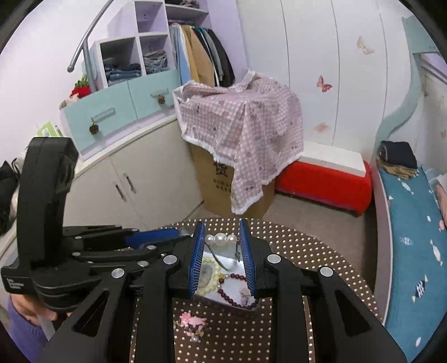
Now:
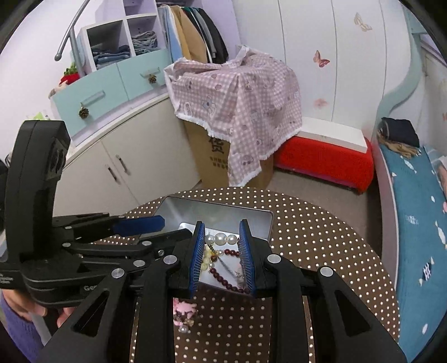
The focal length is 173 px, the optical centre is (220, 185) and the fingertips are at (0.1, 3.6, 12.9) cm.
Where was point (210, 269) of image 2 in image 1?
[218, 289]
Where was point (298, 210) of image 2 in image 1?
[295, 240]
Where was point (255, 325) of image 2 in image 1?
[255, 336]
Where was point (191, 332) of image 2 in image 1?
[201, 341]
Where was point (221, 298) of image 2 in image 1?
[228, 313]
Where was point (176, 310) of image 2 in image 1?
[188, 323]
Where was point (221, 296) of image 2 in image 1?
[227, 312]
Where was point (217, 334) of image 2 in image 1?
[223, 343]
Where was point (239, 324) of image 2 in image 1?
[242, 335]
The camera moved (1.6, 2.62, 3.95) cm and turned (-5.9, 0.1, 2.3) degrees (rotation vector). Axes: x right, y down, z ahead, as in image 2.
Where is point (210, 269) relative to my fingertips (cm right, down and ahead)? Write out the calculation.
Match in image 1: (218, 289)
Lens distortion: too large to triangulate
Depth: about 20.5 cm
Right of the camera: about -1.3 cm
Down from the camera: about 10.8 cm
Offset = (right, down, depth) - fingertips = (-1.3, 10.8, 20.5) - (0.1, 3.6, 12.9) = (-1.4, 7.2, 7.6) cm
Between the fingers? no
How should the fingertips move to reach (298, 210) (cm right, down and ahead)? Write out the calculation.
Match in image 1: (295, 240)
Lens distortion: too large to triangulate
Depth: about 24.9 cm
Right of the camera: about 12.3 cm
Down from the camera: about 3.8 cm
Offset = (right, down, depth) - fingertips = (12.3, 3.8, 24.9) - (0.1, 3.6, 12.9) = (12.2, 0.2, 12.0) cm
Between the fingers? no
